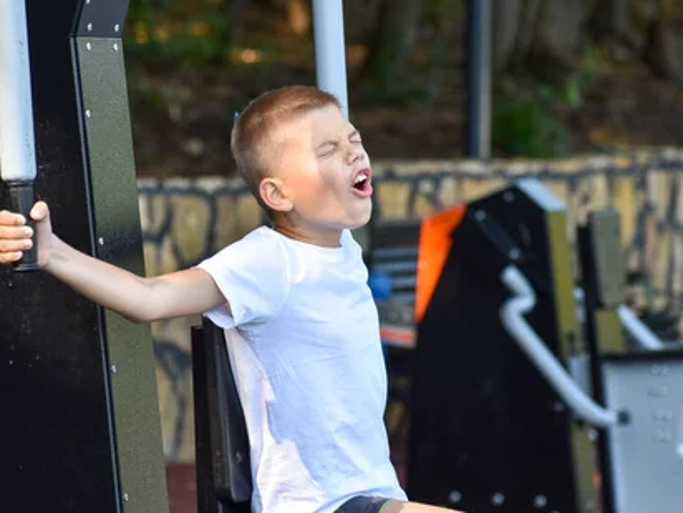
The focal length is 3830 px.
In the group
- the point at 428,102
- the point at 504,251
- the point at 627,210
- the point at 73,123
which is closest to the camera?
the point at 73,123

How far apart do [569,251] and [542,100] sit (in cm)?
1806

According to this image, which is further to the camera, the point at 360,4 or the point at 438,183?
the point at 360,4

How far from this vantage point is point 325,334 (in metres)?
7.54

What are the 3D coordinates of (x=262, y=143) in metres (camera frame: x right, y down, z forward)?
(-0.16, -0.22, 7.59)

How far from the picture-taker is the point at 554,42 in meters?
34.4

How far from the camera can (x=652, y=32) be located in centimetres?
3909

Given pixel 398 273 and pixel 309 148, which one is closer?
pixel 309 148

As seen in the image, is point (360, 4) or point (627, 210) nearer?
point (627, 210)

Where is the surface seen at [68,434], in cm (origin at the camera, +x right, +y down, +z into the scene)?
(-52, 34, 732)

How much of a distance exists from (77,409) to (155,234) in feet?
35.4

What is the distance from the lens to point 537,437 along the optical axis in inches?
564

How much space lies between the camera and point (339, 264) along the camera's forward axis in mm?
7684

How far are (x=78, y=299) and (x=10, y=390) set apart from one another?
0.25m

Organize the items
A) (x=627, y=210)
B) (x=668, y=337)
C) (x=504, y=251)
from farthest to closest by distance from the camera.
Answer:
(x=627, y=210), (x=668, y=337), (x=504, y=251)

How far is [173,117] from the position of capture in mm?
28640

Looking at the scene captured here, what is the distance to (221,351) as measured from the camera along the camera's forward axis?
7.72 meters

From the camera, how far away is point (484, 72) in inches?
887

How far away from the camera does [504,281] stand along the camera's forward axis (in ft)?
46.8

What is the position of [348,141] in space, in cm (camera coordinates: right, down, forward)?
(1, -23, 760)

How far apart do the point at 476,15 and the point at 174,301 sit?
1548cm

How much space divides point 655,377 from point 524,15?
20.6 meters

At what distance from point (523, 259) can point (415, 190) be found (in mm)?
6123
